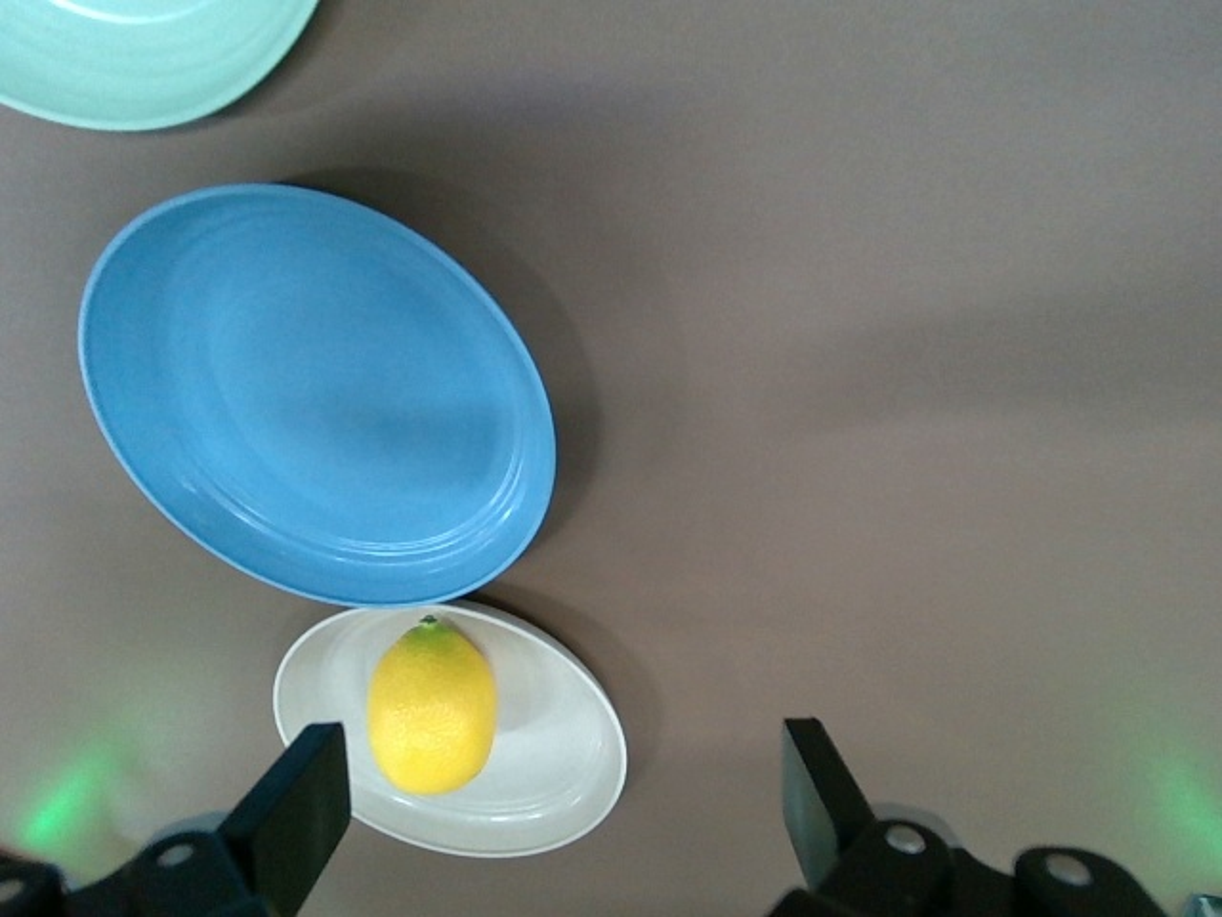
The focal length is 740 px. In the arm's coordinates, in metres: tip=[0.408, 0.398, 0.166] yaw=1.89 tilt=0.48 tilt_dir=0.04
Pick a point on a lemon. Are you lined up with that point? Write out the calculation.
Lemon: pixel (430, 711)
Going straight down, the gripper lands at: (641, 389)
Gap right in the image ≈ -0.094 m
Gap up in the image ≈ -0.152 m
Image right, in the arm's axes = (cos(yaw), sin(yaw)) = (cos(1.89), sin(1.89)) = (-0.314, 0.949)
Image up, in the arm's axes = (-sin(yaw), cos(yaw)) = (-0.949, -0.314)
Move = gap right · image right + gap up · image up = -0.094 · (-0.314, 0.949) + (-0.152) · (-0.949, -0.314) = (0.174, -0.041) m
New position = tip + move = (0.408, 0.398) + (0.174, -0.041) = (0.582, 0.357) m
Length of the move = √(0.174² + (-0.041)²) = 0.179 m
Lined up (within 0.02 m)? 0.179 ≥ 0.02, so no
